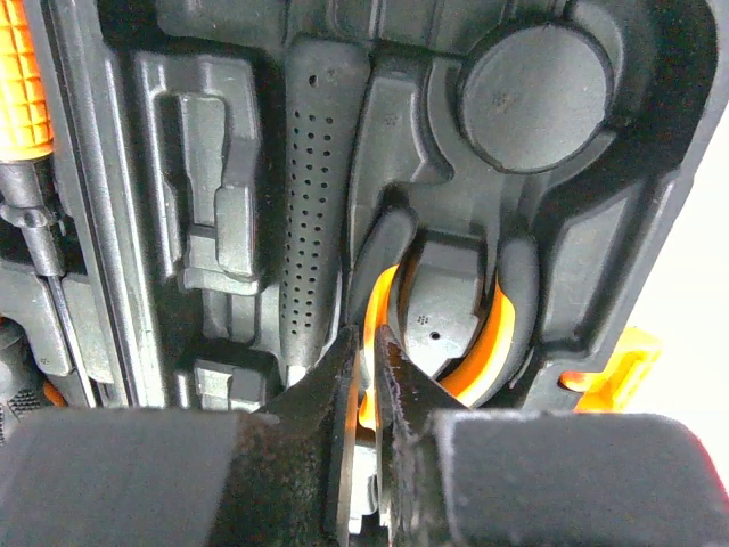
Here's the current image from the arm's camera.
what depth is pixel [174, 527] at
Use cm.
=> approx. 2.9 centimeters
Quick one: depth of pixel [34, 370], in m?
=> approx. 0.181 meters
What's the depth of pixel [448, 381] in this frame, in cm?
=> approx. 16.2 centimeters
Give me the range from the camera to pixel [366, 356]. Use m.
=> approx. 0.147 meters
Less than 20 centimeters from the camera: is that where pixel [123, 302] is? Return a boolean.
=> true
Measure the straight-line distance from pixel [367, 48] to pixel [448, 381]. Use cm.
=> approx. 11.2 centimeters
